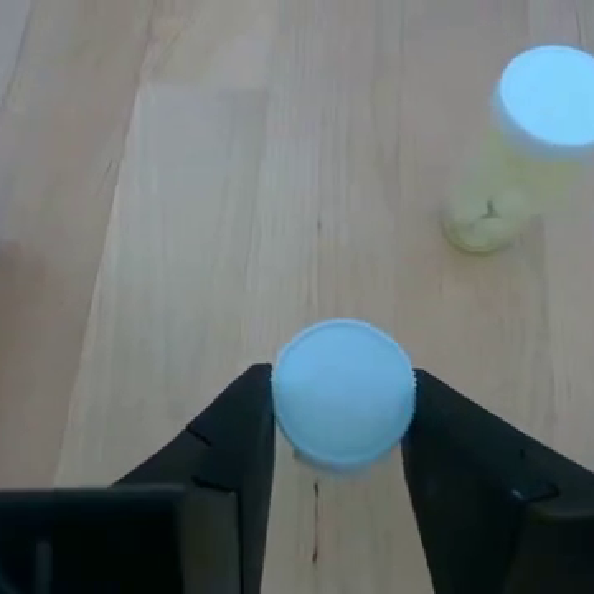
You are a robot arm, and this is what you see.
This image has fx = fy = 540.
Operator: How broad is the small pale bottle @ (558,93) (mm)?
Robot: roughly 23 millimetres
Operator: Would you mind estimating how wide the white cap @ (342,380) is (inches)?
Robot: roughly 1.0 inches
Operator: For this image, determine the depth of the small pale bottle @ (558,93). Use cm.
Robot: roughly 11.3 centimetres
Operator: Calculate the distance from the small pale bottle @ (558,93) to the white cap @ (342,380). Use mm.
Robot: roughly 78 millimetres
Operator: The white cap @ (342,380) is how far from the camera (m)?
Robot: roughly 0.094 metres
